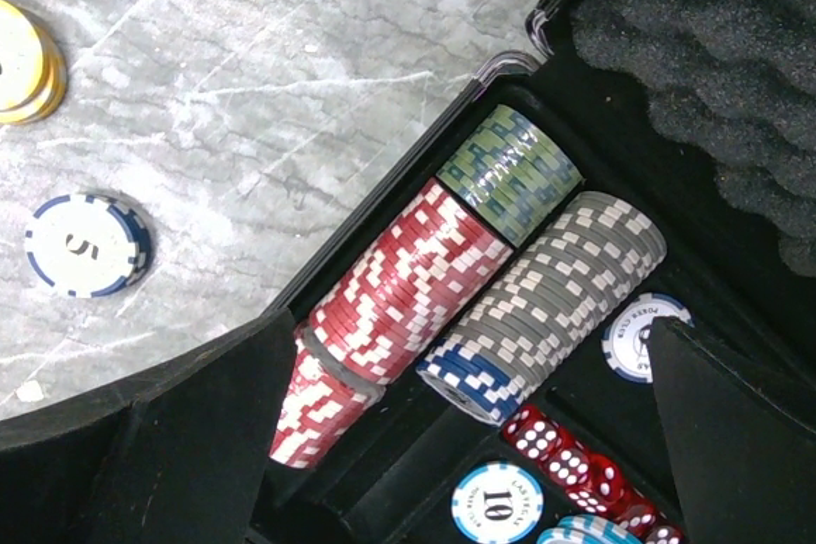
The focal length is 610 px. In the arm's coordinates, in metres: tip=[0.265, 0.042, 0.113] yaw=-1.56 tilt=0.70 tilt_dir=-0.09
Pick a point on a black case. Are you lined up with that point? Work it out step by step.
Black case: pixel (351, 527)
Where the gripper would land if it went straight down: (461, 276)
Offset right in the image ≈ -0.047 m
Offset up in the image ≈ -0.116 m
Image right, in the arm's axes = (cos(yaw), sin(yaw)) = (cos(-1.56), sin(-1.56)) = (0.011, -1.000)
Image up, in the arm's axes = (-sin(yaw), cos(yaw)) = (1.000, 0.011)
Move = offset right × image right + offset up × image up = -0.047 × (0.011, -1.000) + (-0.116) × (1.000, 0.011) = (-0.117, 0.046) m
New position = tip + move = (0.265, 0.042) + (-0.117, 0.046) = (0.148, 0.088) m
Length of the move = √((-0.117)² + 0.046²) = 0.126 m
Lined up (within 0.02 m)? 0.126 ≥ 0.02, so no
